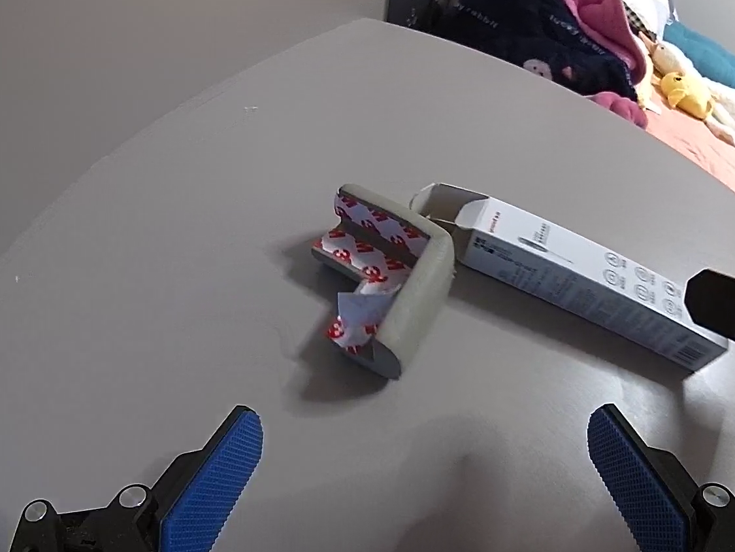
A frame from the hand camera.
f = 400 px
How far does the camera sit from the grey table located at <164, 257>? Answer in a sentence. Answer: The camera's distance to the grey table located at <164, 257> comes out to 17.0 centimeters.
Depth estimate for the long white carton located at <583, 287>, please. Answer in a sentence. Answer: From the viewpoint of this photo, the long white carton located at <583, 287> is 16.9 centimeters away.
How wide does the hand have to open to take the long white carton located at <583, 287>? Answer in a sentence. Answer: The real width of the long white carton located at <583, 287> is roughly 3.4 centimeters.
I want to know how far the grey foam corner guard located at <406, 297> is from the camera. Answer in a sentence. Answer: From the viewpoint of this photo, the grey foam corner guard located at <406, 297> is 13.9 centimeters away.
